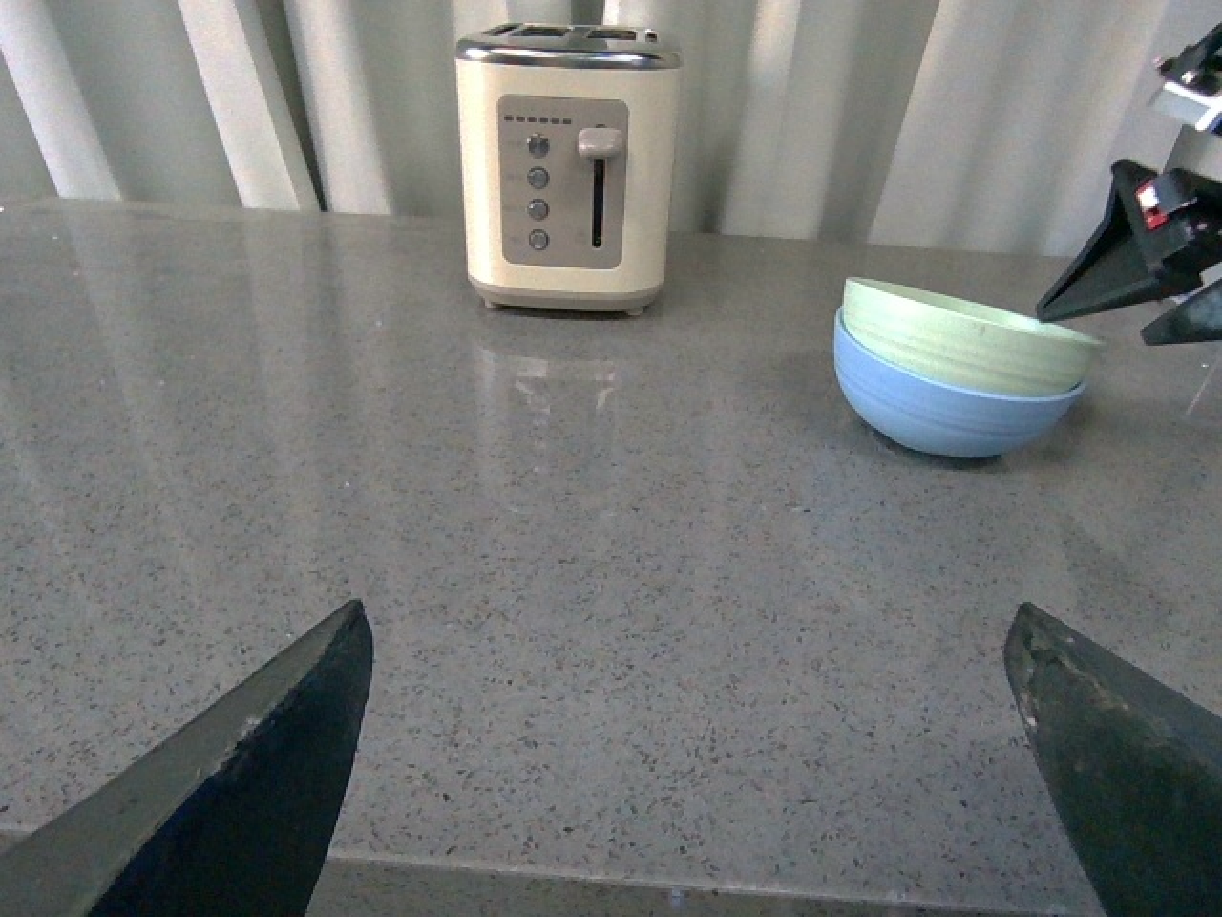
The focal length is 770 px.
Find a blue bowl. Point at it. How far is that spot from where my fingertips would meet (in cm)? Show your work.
Where the fingertips would meet: at (676, 630), depth ≈ 10.2 cm
Blue bowl: at (936, 419), depth ≈ 37.4 cm
Forward = object depth - fingertip depth = 37.4 - 10.2 = 27.2 cm
Right of the fingertips ≈ 15.2 cm
Down from the fingertips ≈ -4.6 cm
Straight-line distance = √(forward² + right² + down²) = √(27.2² + 15.2² + (-4.6)²) = 31.5 cm
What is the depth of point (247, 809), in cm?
7.1
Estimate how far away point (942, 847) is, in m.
0.23
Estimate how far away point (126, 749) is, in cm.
24.5
